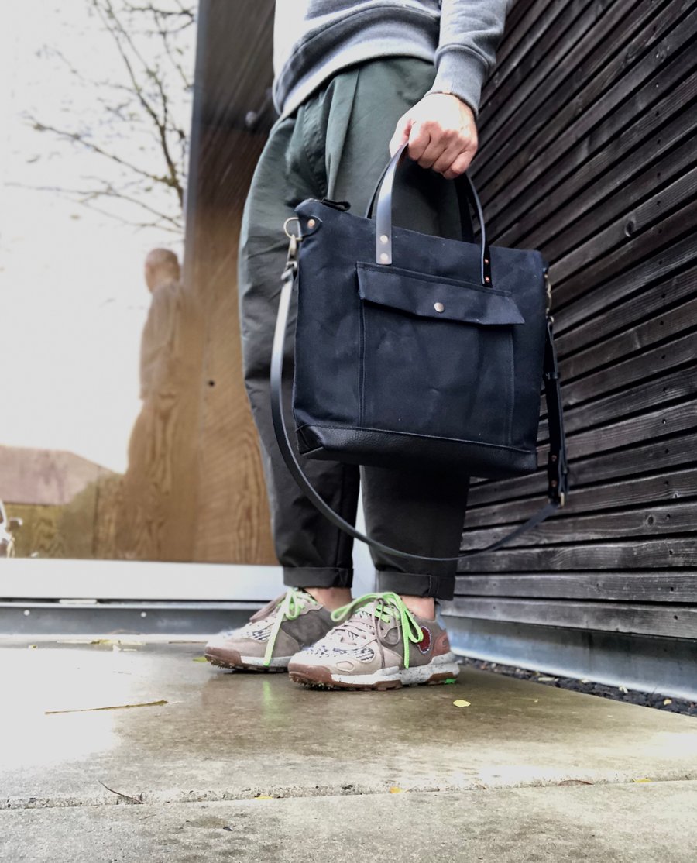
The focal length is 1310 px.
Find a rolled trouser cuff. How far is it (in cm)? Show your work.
Location: (416, 584)
Edge pixels: (376, 579), (454, 589)
Size in the image = √((454 − 376)² + (589 − 579)²) = 79 px
Physical size ≈ 13.0 cm
Distance = focal length × physical size / size in the image = 1310 × 13.0 / 79 = 215.6 cm
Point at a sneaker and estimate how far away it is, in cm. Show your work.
Location: (376, 649)
Edge pixels: (292, 658), (448, 642)
Size in the image = √((448 − 292)² + (658 − 642)²) = 157 px
Physical size ≈ 25.1 cm
Distance = focal length × physical size / size in the image = 1310 × 25.1 / 157 = 209.4 cm
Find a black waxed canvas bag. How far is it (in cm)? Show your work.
Location: (416, 348)
Edge pixels: (295, 211), (557, 504)
Size in the image = √((557 − 295)² + (504 − 211)²) = 393 px
Physical size ≈ 61.0 cm
Distance = focal length × physical size / size in the image = 1310 × 61.0 / 393 = 203.3 cm
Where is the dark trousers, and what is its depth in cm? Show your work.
Location: (424, 204)
Edge pixels: (333, 78), (350, 583)
Size in the image = √((350 − 333)² + (583 − 78)²) = 505 px
Physical size ≈ 87.1 cm
Distance = focal length × physical size / size in the image = 1310 × 87.1 / 505 = 225.9 cm
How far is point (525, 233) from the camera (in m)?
3.01
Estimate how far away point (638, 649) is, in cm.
237.2
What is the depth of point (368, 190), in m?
2.21
